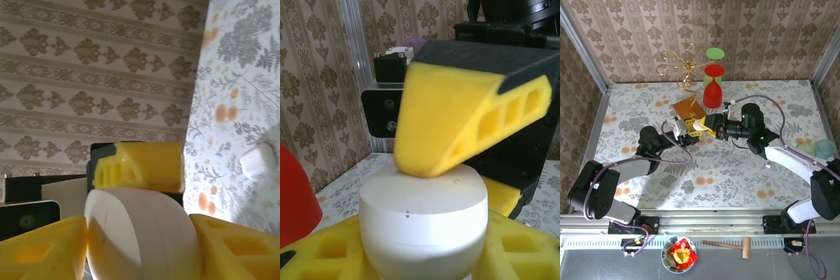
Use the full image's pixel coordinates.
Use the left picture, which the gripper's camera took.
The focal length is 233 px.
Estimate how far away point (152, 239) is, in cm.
6.6
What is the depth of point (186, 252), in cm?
6.9
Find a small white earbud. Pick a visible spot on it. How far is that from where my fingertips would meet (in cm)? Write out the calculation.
Where the fingertips would meet: at (138, 225), depth ~ 9.3 cm
Small white earbud: at (257, 160), depth ~ 34.9 cm
Forward = object depth - fingertip depth = 34.9 - 9.3 = 25.6 cm
Right of the fingertips ~ 18.4 cm
Down from the fingertips ~ -0.1 cm
Total distance = sqrt(forward**2 + right**2 + down**2) = sqrt(25.6**2 + 18.4**2 + (-0.1)**2) = 31.5 cm
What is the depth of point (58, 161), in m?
0.670
